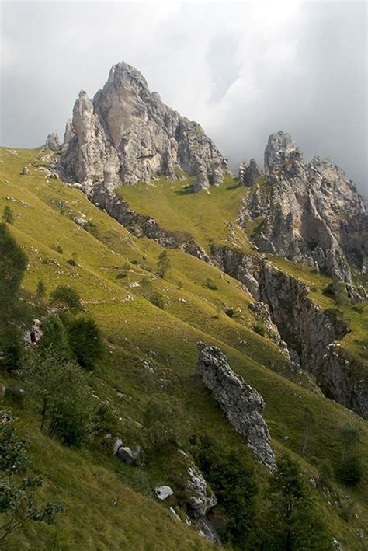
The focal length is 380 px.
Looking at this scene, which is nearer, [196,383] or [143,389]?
[143,389]

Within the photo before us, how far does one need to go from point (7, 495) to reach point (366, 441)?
7745cm

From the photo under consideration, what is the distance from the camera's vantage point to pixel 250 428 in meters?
56.8

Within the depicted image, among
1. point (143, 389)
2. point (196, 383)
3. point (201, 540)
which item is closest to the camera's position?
point (201, 540)

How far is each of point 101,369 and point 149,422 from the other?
17791 mm

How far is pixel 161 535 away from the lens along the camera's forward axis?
83.1ft

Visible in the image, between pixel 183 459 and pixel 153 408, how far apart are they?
228 inches

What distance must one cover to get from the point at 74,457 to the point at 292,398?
2422 inches

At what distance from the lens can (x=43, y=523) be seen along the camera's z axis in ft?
58.7

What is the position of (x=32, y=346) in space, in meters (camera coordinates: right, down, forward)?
(-19.00, 8.94, 47.81)

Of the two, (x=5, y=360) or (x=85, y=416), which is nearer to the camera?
(x=85, y=416)

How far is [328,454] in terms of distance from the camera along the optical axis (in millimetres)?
67500

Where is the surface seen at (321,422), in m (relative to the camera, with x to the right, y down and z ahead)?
(26.98, 28.72, 74.75)

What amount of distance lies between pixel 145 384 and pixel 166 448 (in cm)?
2022

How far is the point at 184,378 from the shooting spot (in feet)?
224

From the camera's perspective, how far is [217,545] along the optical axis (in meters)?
32.7

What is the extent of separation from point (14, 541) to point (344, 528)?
46.9m

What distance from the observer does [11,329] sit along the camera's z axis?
41875mm

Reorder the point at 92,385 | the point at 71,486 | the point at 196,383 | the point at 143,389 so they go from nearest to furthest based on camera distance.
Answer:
the point at 71,486
the point at 92,385
the point at 143,389
the point at 196,383

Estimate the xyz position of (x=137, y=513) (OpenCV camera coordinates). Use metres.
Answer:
(-3.17, 16.01, 25.73)

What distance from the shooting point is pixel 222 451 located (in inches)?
1703

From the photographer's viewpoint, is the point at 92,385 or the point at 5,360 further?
the point at 92,385

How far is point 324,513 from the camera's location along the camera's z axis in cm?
4700
